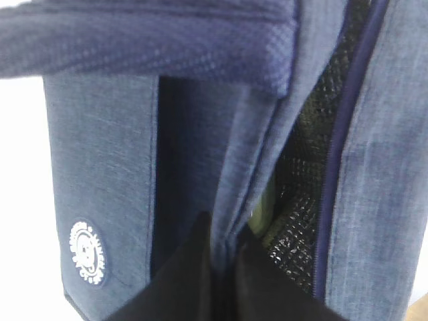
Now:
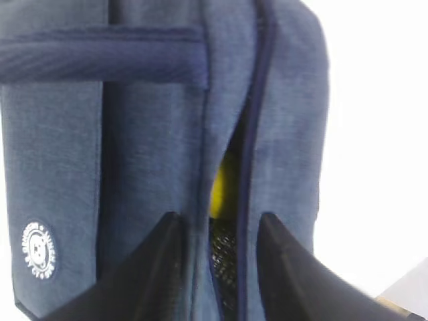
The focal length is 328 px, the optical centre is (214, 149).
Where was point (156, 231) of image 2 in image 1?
on the gripper
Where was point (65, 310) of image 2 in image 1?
on the gripper
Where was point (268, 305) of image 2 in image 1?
on the gripper
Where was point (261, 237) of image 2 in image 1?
on the gripper
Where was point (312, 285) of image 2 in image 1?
on the gripper
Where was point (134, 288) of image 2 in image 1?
on the gripper
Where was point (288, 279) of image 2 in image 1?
on the gripper
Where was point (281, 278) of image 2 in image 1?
on the gripper
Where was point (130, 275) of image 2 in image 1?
on the gripper
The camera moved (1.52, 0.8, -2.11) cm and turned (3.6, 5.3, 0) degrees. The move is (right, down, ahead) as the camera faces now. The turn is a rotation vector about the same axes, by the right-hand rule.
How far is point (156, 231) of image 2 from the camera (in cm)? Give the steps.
In image 1: it moves with the camera, so can't triangulate
Depth ≈ 10.1 cm
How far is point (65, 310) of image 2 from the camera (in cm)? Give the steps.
In image 1: it moves with the camera, so can't triangulate
Depth ≈ 6.3 cm
